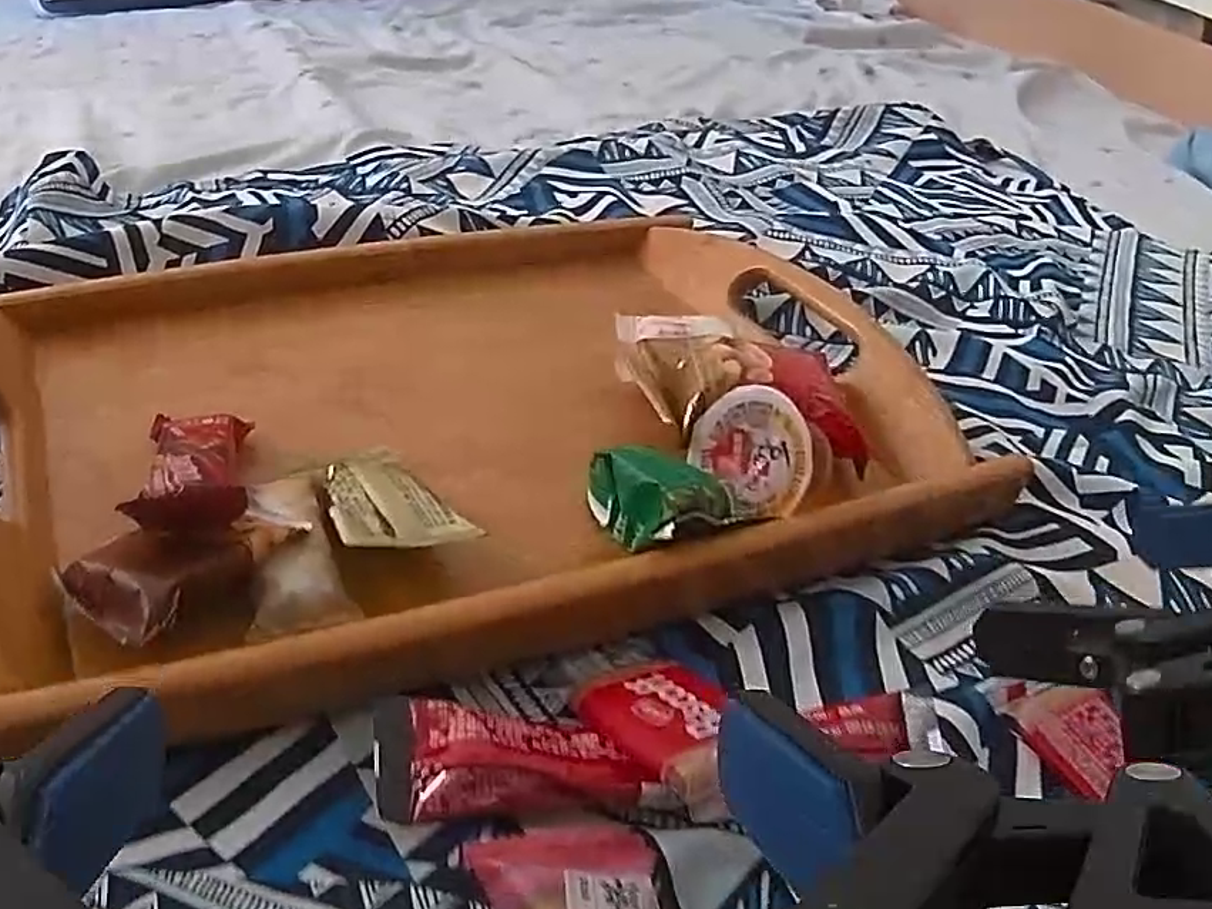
Query: Which side of the wooden tray at pixel (466, 355) is the green packet at pixel (648, 496) on in the image, left or right?
a. right b. left
Result: a
Query: Is the green packet at pixel (648, 496) under 2 centimetres across?
a. Yes b. No
Result: b
Query: With the green packet at pixel (648, 496) as the fixed target, is the wooden tray at pixel (466, 355) moved down or up in the image?
a. down b. up
Result: a
